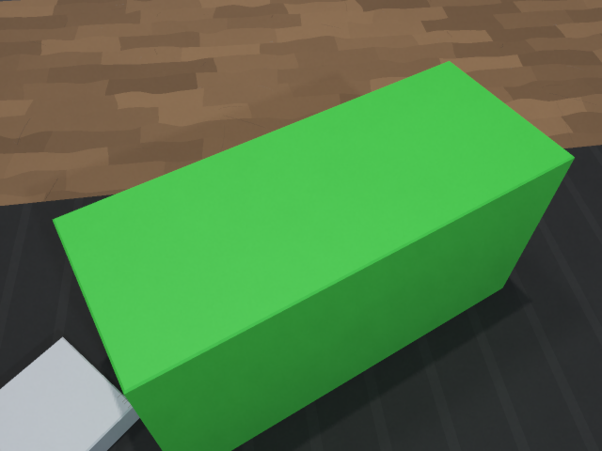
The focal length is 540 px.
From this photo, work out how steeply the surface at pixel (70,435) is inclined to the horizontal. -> about 0°
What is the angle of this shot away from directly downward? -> about 38°
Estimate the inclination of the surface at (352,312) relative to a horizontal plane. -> about 90°
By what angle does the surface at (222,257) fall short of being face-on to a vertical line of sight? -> about 0°
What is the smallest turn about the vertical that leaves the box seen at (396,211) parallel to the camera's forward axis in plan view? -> about 59°
